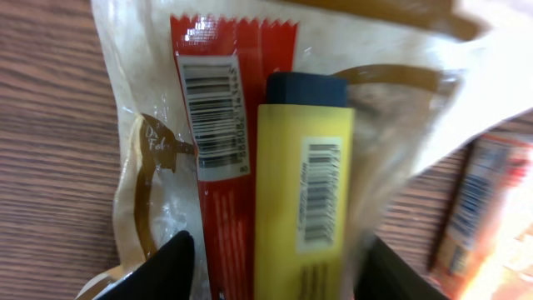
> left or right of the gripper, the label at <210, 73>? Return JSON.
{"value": "left"}
